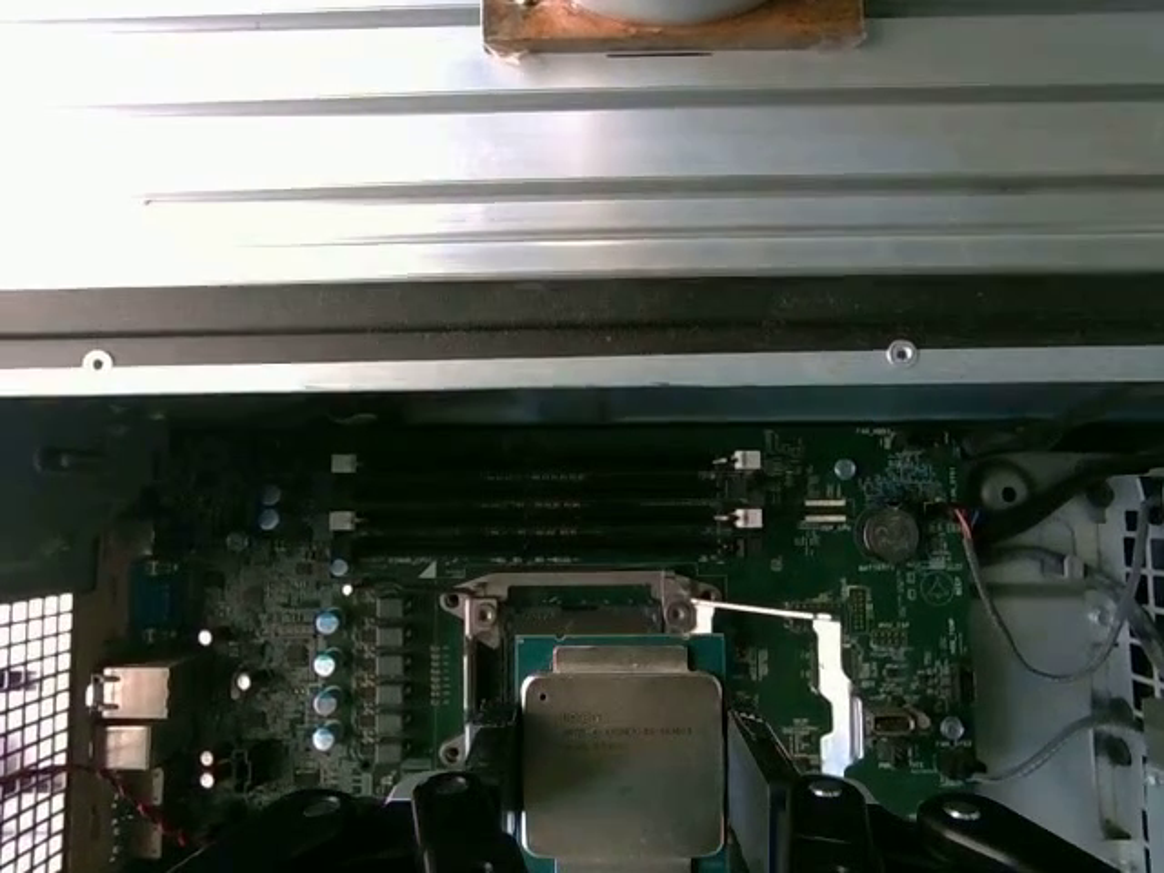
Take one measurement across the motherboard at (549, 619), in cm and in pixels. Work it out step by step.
Physical size ≈ 30.5 cm
Endpoints: (131, 631), (967, 609)
Size in the image = √((967 − 131)² + (631 − 609)²) = 836 px
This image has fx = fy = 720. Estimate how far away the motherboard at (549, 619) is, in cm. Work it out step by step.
Distance from the camera = focal length × physical size / size in the image = 720 × 30.5 / 836 = 26.3 cm
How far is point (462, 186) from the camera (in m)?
0.301
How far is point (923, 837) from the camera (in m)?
0.100
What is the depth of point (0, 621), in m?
0.205
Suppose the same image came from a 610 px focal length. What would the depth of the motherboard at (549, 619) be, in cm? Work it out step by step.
Distance from the camera = focal length × physical size / size in the image = 610 × 30.5 / 836 = 22.3 cm
